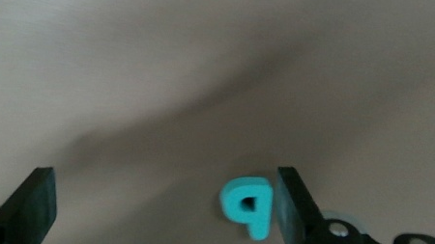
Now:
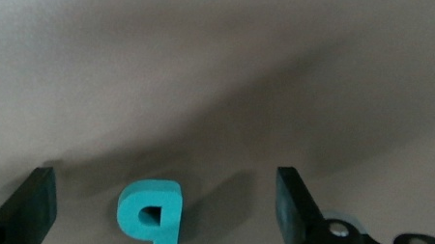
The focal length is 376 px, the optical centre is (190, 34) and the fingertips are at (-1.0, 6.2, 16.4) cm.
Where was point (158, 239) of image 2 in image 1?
[254, 222]
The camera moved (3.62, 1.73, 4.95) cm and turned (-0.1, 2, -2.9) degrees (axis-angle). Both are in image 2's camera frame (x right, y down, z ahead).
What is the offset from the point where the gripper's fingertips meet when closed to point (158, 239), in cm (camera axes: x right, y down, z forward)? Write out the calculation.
In image 1: (254, 222)
Lens distortion: small
Corrected for the turn = (254, 222) rotated by (0.1, -2, 2.9) degrees = (231, 223)
Disparity in x = 231 - 158 = 73 px
Pixels from centre = 231 - 190 = 41 px
Depth = (focal length * move right - pixels from centre * move ahead) / disparity = (376 * 3.62 - 41 * 4.95) / 73 = (1361.12 - 202.95) / 73 = 1158.17 / 73 = 15.9 cm
Right of the camera = (x - centre x) * depth / focal length = (158 - 190) * 15.9 / 376 = -1.4 cm
Down from the camera = (y - centre y) * depth / focal length = (239 - 34) * 15.9 / 376 = 8.7 cm
From the fingertips = (right, down, depth) - fingertips = (-1.4, 8.7, 15.9) - (-1.0, 6.2, 16.4) = (-0.4, 2.5, -0.5) cm
Between the fingers? no
